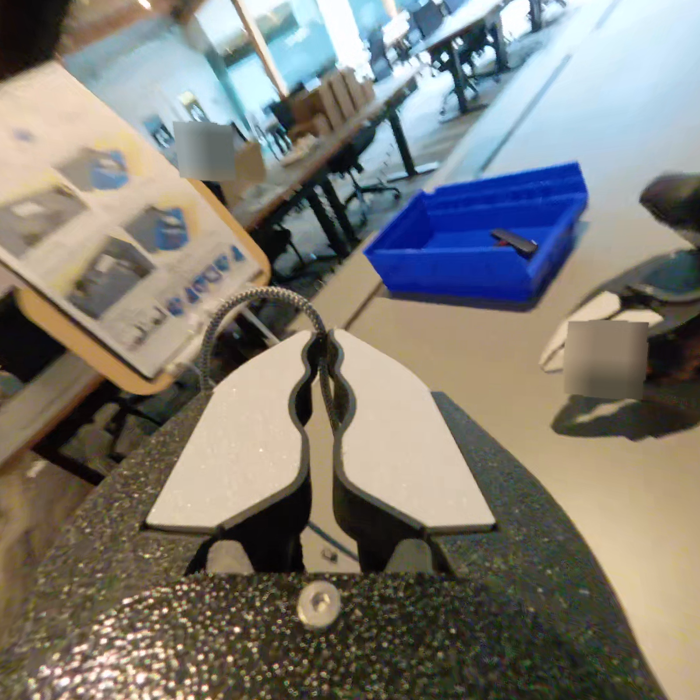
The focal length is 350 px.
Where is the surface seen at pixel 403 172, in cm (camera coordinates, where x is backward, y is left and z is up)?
(-356.8, -48.6, 171.6)

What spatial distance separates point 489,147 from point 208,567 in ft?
4.215

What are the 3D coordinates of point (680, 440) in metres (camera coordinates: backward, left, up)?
(-0.345, -0.297, -0.083)

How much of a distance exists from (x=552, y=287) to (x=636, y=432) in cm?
25.1

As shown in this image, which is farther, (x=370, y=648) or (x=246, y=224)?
(x=246, y=224)

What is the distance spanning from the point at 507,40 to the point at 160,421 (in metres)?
6.403

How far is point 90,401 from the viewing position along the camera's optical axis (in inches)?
59.79

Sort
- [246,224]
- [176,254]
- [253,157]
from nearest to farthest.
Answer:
[176,254] < [246,224] < [253,157]

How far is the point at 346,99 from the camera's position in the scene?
2.629m

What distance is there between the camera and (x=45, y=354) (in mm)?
2452

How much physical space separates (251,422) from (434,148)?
423.1 cm

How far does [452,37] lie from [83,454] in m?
4.666

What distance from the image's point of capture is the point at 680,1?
3.922 feet

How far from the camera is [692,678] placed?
24.2 cm

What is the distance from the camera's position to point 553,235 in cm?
54.5

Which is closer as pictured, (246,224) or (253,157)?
(246,224)

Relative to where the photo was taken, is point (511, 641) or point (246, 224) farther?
point (246, 224)

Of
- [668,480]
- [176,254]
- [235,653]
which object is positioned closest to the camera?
[235,653]

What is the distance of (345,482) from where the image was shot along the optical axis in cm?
7.1

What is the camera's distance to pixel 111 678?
3.9cm

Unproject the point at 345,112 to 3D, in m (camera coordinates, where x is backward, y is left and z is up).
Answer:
(-2.637, 0.057, 1.714)

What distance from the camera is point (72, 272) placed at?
1.570 feet

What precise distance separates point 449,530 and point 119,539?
58mm
